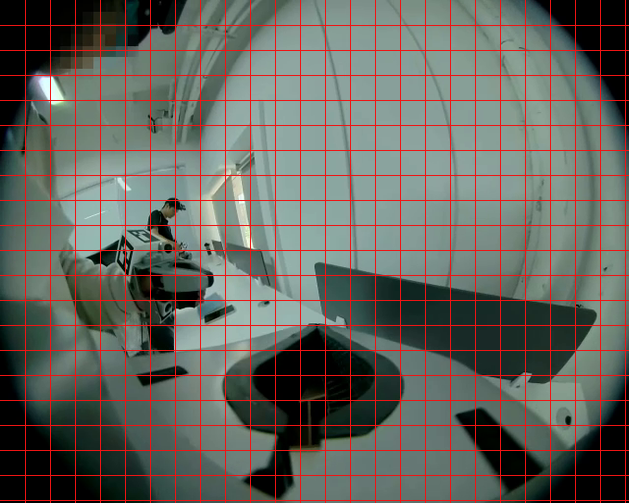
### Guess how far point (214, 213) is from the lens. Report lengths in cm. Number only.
224.1

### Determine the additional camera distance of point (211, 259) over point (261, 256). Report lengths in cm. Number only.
103.1

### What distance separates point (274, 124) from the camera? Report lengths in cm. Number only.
58.7

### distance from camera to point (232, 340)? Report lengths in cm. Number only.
50.4

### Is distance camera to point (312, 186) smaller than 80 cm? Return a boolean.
True

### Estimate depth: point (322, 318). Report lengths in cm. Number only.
58.1

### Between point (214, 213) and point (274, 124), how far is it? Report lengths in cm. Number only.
225.9

